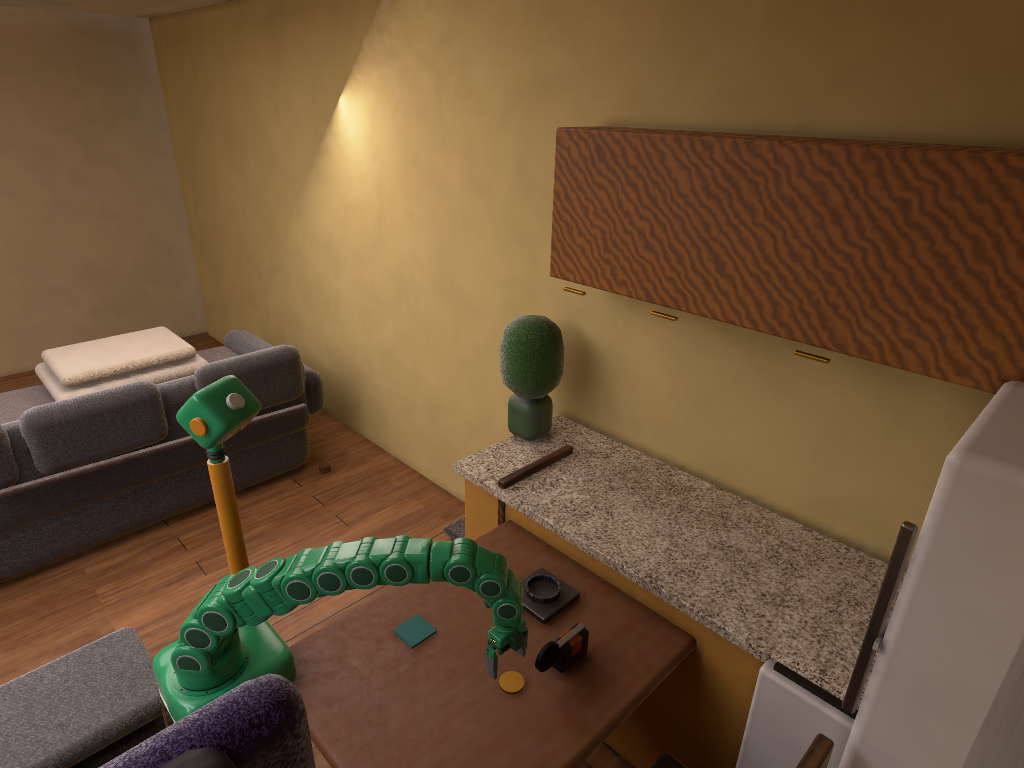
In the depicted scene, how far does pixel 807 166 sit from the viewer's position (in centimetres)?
171.3

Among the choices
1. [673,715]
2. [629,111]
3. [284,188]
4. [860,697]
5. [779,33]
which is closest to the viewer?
[860,697]

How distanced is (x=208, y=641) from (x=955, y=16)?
2.474 metres

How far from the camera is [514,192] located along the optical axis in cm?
289.5

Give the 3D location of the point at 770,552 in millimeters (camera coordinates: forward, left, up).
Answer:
(2154, -879, -573)

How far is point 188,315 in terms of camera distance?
21.211 feet

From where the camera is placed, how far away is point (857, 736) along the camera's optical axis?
1517 mm

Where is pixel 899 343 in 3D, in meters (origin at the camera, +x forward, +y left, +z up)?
(1.671, -1.023, 0.107)

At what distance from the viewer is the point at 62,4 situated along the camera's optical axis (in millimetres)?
4640

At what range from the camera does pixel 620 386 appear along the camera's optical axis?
9.064 feet

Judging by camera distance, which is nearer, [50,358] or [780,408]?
[780,408]

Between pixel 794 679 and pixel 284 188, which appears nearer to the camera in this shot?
pixel 794 679

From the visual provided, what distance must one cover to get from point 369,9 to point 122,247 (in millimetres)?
3929

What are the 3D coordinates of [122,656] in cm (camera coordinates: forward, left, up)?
(228.9, 140.8, -98.5)

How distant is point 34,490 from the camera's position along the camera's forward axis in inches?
121.84

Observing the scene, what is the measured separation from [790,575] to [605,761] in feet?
3.429

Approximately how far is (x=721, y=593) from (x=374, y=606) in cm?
110.9

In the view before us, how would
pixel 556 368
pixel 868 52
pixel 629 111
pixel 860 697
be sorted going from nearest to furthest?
pixel 860 697
pixel 868 52
pixel 629 111
pixel 556 368

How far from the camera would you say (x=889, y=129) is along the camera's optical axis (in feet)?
5.865

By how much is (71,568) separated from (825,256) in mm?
3790

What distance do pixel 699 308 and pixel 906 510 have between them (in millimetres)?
930

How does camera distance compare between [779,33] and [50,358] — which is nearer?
[779,33]

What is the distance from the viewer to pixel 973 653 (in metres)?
1.271
